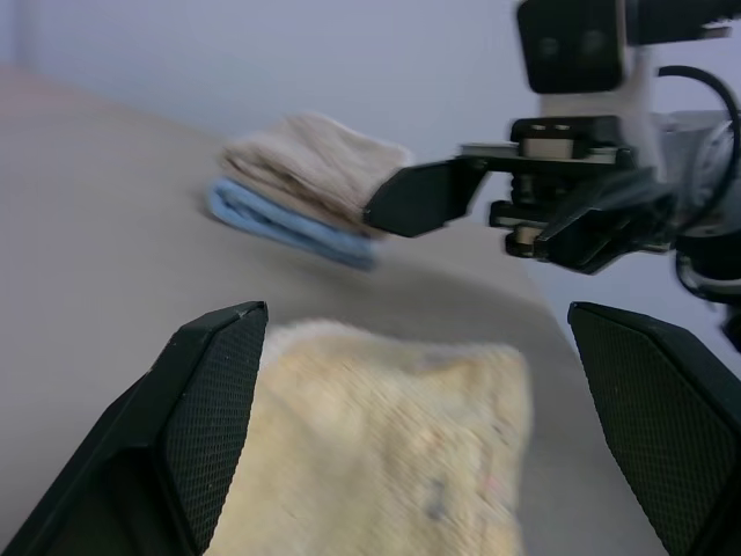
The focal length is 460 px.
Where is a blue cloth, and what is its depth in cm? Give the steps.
Location: (235, 205)
Endpoints: (208, 193), (375, 263)
Span in the image = √((375 − 208)² + (263 − 193)²) = 181 px
Physical span ≈ 14.6 cm
Distance = focal length × physical span / span in the image = 460 × 14.6 / 181 = 37.1 cm
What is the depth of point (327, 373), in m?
0.231
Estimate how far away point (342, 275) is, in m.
0.365
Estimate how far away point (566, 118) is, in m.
0.189
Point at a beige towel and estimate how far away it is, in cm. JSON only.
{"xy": [313, 165], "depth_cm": 36.0}
